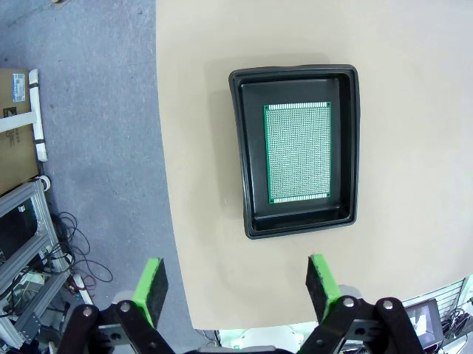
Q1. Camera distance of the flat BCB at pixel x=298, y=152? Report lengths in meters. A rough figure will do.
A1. 0.31 m

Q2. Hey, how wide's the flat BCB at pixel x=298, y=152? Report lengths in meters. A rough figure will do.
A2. 0.08 m

